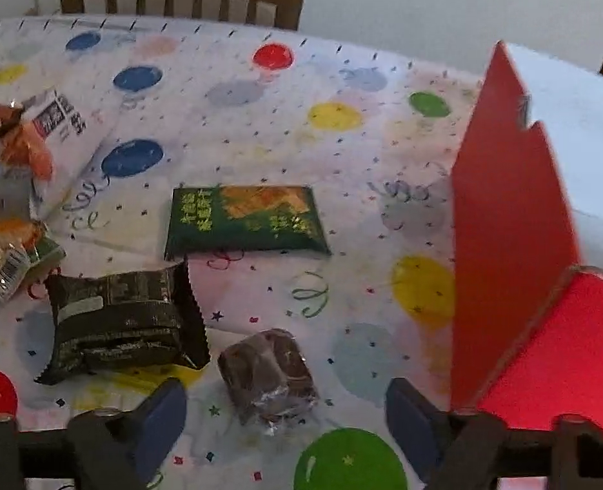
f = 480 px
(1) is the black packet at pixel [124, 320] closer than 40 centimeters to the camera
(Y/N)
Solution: Y
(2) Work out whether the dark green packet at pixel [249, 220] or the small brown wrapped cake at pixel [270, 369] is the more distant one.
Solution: dark green packet
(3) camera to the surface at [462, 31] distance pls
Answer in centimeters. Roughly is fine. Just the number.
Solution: 103
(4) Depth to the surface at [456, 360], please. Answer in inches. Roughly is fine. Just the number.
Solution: 8
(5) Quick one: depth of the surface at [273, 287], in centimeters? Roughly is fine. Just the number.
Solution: 24
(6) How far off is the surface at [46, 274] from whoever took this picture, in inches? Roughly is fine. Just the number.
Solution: 9
